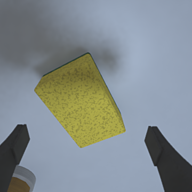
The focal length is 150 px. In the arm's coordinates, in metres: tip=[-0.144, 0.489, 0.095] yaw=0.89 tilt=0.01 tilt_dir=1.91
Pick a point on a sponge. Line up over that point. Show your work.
Sponge: at (81, 101)
Going straight down, the gripper lands at: (88, 99)
Offset right in the picture ≈ -0.007 m
Offset up in the picture ≈ -0.003 m
Picture right, in the arm's axes = (cos(yaw), sin(yaw)) = (cos(0.89), sin(0.89)) = (0.629, 0.777)
Picture up, in the arm's axes = (-sin(yaw), cos(yaw)) = (-0.777, 0.629)
Move = offset right × picture right + offset up × picture up = -0.007 × (0.629, 0.777) + (-0.003) × (-0.777, 0.629) = (-0.002, -0.007) m
Goal = tip + move = (-0.144, 0.489) + (-0.002, -0.007) = (-0.146, 0.482) m
Distance to move = √((-0.002)² + (-0.007)²) = 0.007 m
Lined up before the move (within 0.02 m)? 0.007 < 0.02, so yes
